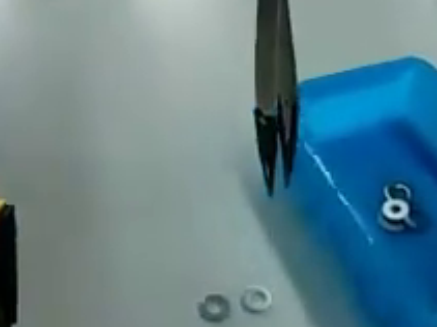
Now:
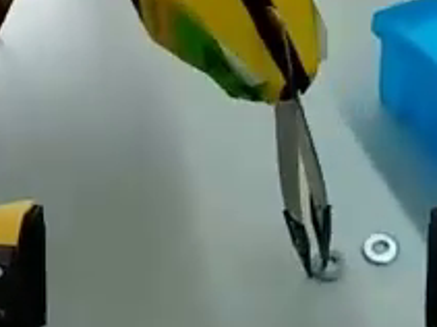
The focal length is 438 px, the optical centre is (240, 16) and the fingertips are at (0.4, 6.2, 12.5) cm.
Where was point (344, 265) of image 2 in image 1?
[231, 310]
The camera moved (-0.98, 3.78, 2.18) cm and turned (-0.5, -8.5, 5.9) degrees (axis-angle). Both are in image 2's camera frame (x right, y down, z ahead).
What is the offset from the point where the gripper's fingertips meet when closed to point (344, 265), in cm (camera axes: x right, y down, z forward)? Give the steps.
Match in image 1: (231, 310)
Lens distortion: too large to triangulate
Depth by eye ≈ 15.4 cm
Right of the camera ≈ 4.3 cm
Down from the camera ≈ 10.2 cm
Offset = (right, down, depth) − fingertips = (4.3, 10.2, 15.4) − (0.4, 6.2, 12.5) = (3.9, 4.0, 2.9) cm
Between the fingers? no
